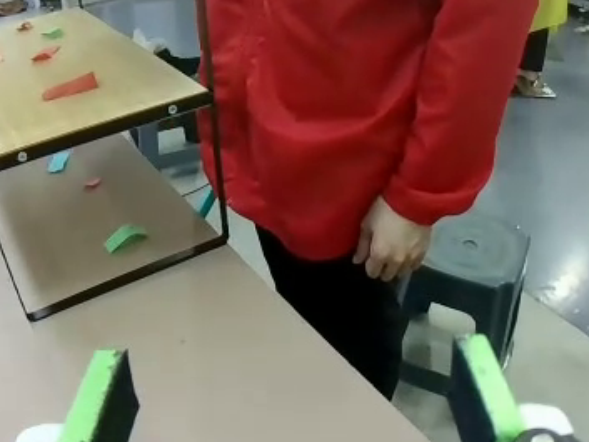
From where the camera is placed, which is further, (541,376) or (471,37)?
(541,376)

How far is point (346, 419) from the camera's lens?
0.418 metres

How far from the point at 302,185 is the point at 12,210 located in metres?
0.342

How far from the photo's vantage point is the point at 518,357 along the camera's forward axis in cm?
152.1

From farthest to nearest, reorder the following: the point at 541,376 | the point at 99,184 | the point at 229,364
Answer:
the point at 541,376 > the point at 99,184 > the point at 229,364

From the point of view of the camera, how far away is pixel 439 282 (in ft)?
4.130

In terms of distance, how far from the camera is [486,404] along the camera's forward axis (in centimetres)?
11.2

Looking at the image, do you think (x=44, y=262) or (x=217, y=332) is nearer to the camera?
(x=217, y=332)

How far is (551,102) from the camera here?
2.876 metres

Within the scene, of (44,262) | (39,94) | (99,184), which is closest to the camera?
(39,94)

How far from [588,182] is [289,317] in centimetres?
211.0

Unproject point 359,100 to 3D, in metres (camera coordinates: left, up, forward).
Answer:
(-0.071, 0.130, 0.640)

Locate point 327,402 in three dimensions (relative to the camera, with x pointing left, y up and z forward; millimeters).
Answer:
(-25, -135, 431)

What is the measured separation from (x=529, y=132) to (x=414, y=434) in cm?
247.6

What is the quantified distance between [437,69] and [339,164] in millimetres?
162

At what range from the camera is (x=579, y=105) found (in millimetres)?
2840

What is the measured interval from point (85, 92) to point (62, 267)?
17.7 cm

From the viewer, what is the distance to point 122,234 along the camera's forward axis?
0.595m

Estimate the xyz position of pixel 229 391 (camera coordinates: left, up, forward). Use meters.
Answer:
(0.048, -0.129, 0.440)

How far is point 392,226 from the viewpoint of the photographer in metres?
0.675

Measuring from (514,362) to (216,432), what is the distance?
1.288 meters

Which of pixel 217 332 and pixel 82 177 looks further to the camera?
pixel 82 177

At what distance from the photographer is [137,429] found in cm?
40.9
